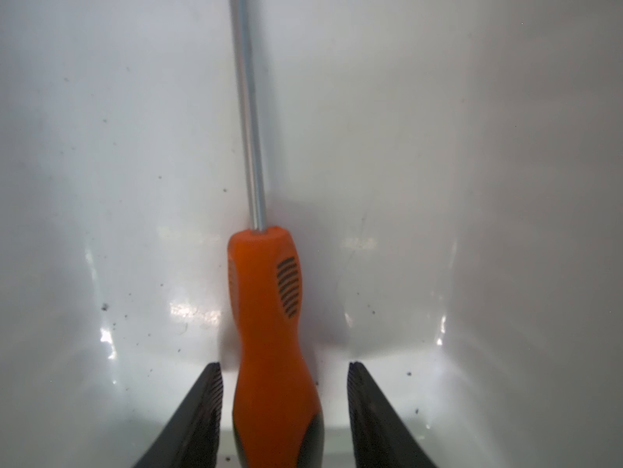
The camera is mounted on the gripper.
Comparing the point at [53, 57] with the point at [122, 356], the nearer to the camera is the point at [53, 57].
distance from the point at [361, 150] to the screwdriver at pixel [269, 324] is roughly 2.3 in
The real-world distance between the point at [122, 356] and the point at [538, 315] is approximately 5.6 in.
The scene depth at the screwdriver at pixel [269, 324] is 3.1 in.
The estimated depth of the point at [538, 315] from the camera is 3.2 in.
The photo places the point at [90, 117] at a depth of 2.8 in.
